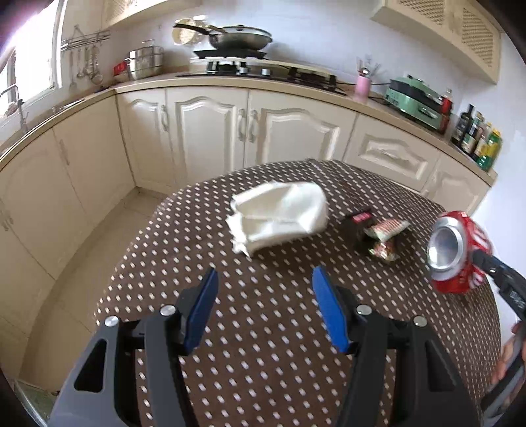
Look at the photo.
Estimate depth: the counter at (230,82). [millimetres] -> 629 mm.
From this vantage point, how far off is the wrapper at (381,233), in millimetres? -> 194 mm.
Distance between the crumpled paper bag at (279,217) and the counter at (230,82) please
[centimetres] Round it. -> 69 cm.
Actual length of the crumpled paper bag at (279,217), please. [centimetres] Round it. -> 9 cm.
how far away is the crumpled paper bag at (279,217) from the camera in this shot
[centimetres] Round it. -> 18 cm.
